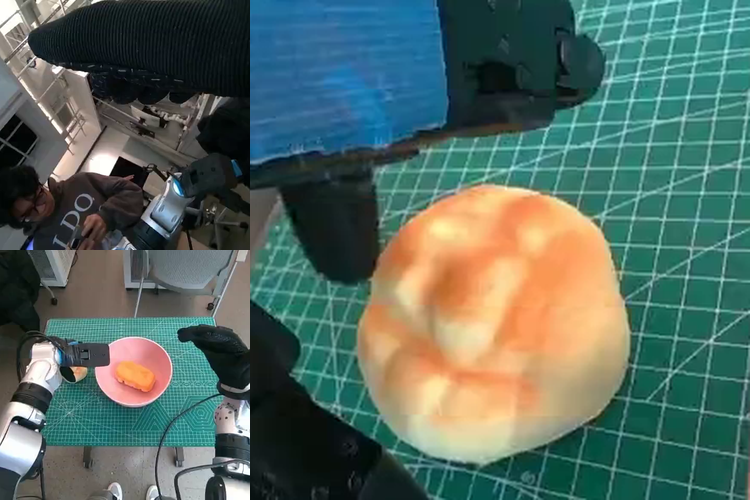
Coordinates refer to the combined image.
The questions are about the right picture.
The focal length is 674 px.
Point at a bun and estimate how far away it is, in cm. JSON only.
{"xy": [492, 322], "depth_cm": 16.5}
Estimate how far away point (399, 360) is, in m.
0.176
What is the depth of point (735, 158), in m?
0.207
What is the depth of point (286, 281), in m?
0.268
